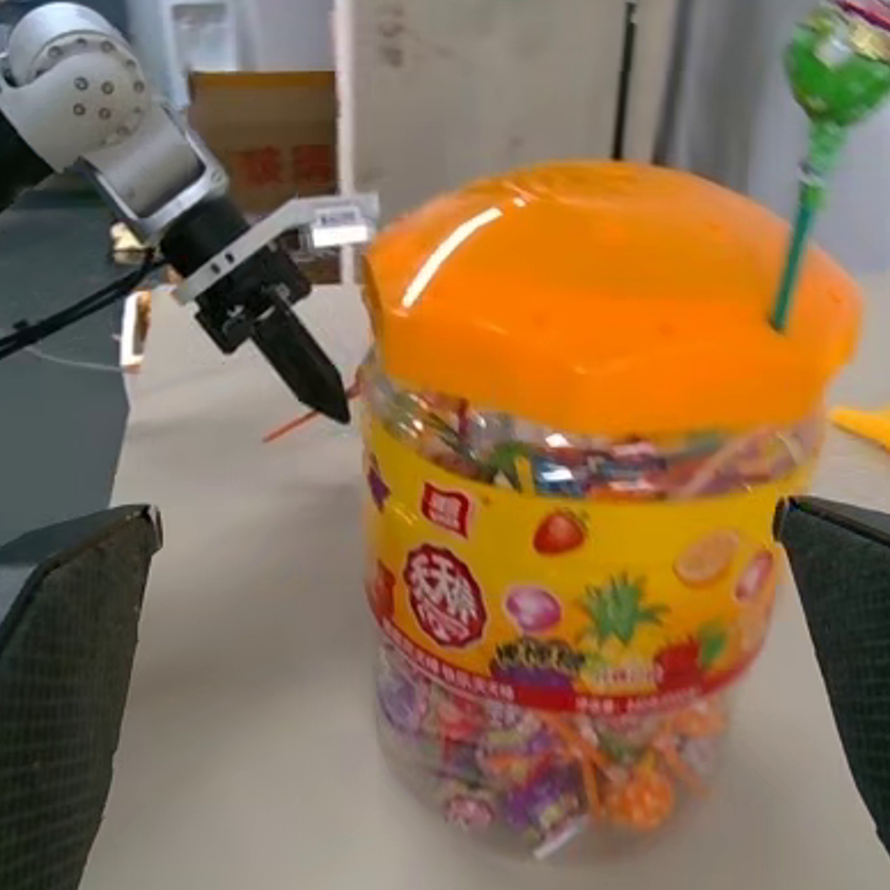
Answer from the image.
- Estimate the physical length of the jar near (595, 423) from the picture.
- About 22.9 centimeters.
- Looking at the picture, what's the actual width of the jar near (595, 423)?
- About 12.5 centimeters across.
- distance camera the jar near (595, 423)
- Around 22.1 centimeters.
